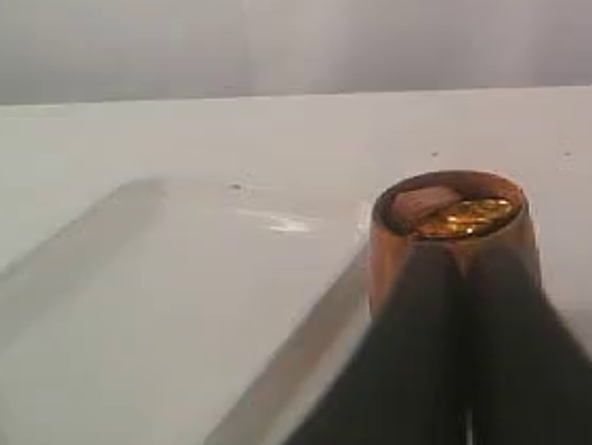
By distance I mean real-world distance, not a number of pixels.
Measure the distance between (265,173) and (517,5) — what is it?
0.25 meters

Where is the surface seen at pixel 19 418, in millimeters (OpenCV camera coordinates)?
(-118, 83, 492)

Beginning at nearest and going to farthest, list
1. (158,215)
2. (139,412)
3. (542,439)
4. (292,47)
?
1. (542,439)
2. (139,412)
3. (158,215)
4. (292,47)

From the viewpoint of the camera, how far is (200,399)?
484 mm

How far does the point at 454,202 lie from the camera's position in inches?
17.58

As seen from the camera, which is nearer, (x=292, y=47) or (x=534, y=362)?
(x=534, y=362)

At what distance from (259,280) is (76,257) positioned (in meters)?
0.11

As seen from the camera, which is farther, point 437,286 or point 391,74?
point 391,74

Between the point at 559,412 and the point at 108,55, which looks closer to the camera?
the point at 559,412

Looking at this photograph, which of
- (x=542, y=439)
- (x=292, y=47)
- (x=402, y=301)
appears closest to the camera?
(x=542, y=439)

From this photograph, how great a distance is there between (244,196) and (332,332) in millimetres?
148

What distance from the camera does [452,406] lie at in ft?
0.31

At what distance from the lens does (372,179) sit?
65.5cm

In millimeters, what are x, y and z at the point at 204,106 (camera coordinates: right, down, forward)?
(-70, -90, 807)

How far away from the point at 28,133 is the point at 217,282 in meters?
0.30

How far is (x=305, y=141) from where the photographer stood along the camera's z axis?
722mm

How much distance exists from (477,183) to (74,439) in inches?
7.94

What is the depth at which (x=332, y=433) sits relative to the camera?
8.2 cm

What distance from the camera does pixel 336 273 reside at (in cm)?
55.4

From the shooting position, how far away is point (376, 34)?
81.4cm

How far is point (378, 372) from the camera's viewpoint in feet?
0.30

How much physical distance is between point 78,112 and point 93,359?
35.0 centimetres

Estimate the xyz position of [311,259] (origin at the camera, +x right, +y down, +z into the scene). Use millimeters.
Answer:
(9, 20, 577)
